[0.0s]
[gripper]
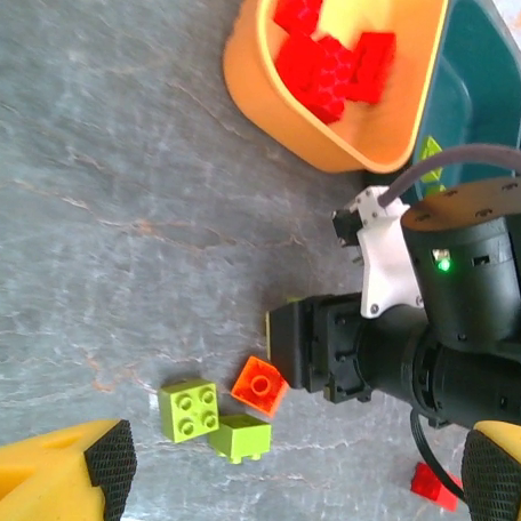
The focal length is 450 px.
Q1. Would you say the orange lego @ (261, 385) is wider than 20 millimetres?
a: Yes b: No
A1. a

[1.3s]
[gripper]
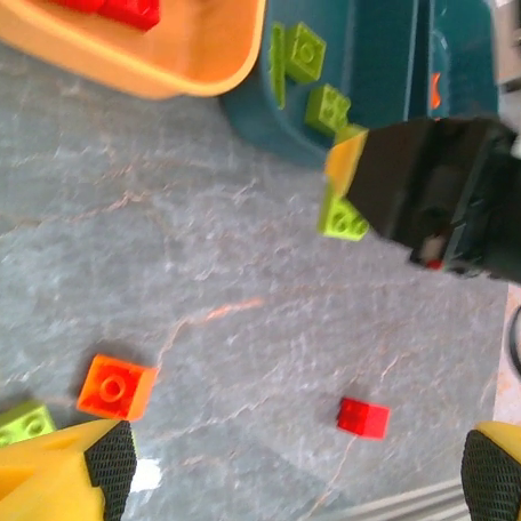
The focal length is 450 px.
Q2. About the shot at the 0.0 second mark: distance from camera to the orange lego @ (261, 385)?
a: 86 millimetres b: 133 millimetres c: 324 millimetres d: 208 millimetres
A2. c

